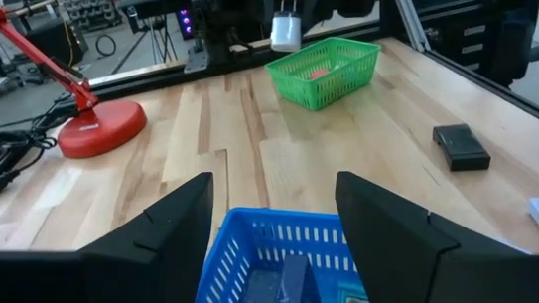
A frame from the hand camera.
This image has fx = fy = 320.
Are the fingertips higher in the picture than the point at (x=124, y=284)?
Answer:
Yes.
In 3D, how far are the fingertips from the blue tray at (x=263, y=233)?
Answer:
163 mm.
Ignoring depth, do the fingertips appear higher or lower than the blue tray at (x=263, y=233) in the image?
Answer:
Higher.
